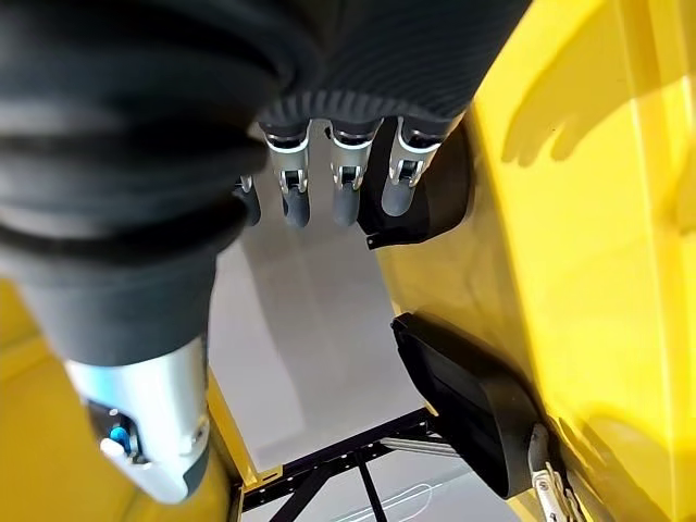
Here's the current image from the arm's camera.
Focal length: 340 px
Q: What's the z-distance of the spot at x=567, y=489 from the camera? Report lengths in millimetres.
A: 264 mm.
Q: Who is nearer to the camera, the spot at x=295, y=145 or the spot at x=562, y=431?
A: The spot at x=295, y=145.
Q: Quick one: depth of the spot at x=564, y=29? Report lengths in millimetres.
A: 142 mm.
Q: closest to cam between the spot at x=282, y=179 and the spot at x=191, y=319?
A: The spot at x=191, y=319.
Q: Is the spot at x=197, y=358 more distant from the camera than 150 mm? Yes or no?
A: No.
